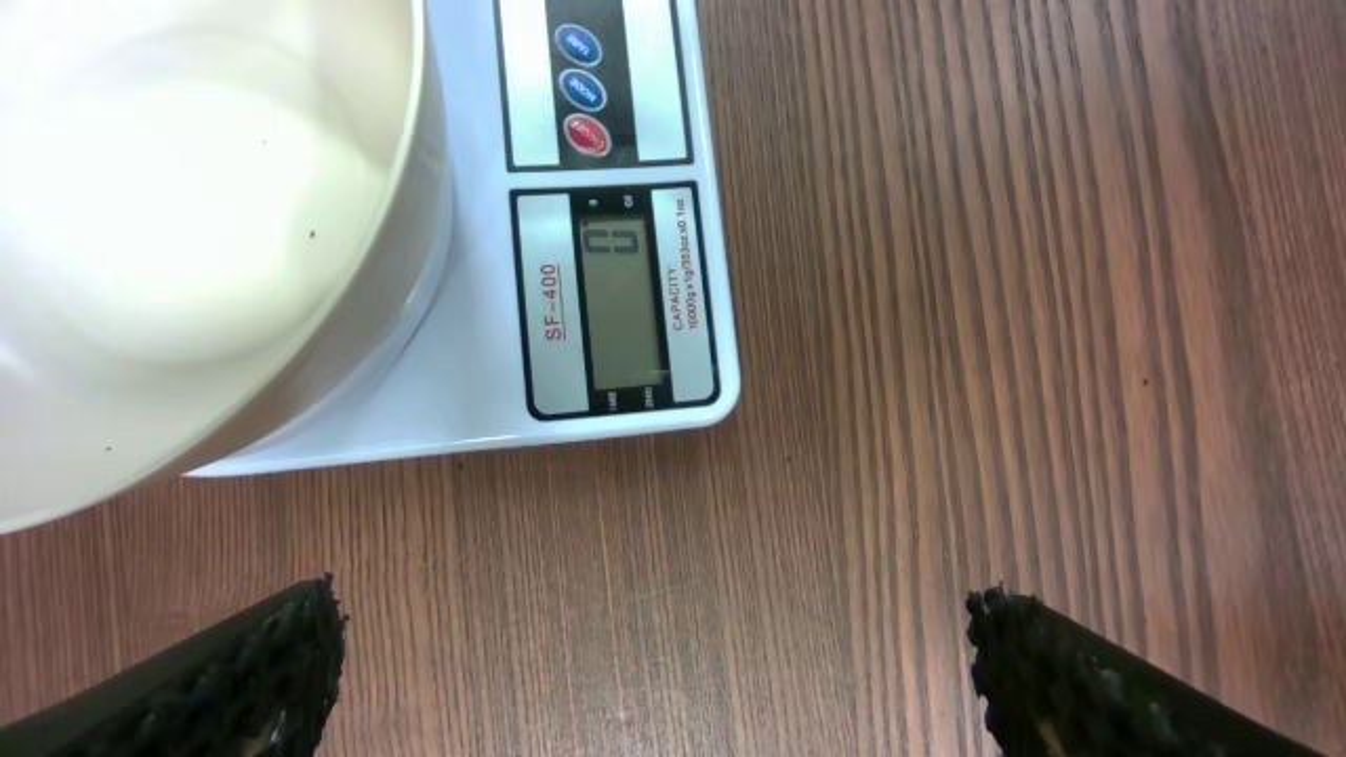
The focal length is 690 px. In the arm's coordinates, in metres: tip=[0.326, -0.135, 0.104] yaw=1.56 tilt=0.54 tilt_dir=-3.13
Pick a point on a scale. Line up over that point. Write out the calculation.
Scale: pixel (573, 348)
Going straight down, the gripper lands at: (678, 518)
Error right in the picture ≈ -0.031 m
Error up in the picture ≈ 0.051 m
Picture right, in the arm's axes = (cos(yaw), sin(yaw)) = (cos(1.56), sin(1.56)) = (0.011, 1.000)
Picture up, in the arm's axes = (-sin(yaw), cos(yaw)) = (-1.000, 0.011)
Move = error right × picture right + error up × picture up = -0.031 × (0.011, 1.000) + 0.051 × (-1.000, 0.011) = (-0.051, -0.030) m
Target = tip + move = (0.326, -0.135) + (-0.051, -0.030) = (0.275, -0.165) m
Distance to move = √((-0.051)² + (-0.030)²) = 0.059 m
Lined up before the move (within 0.02 m)? 0.059 ≥ 0.02, so no
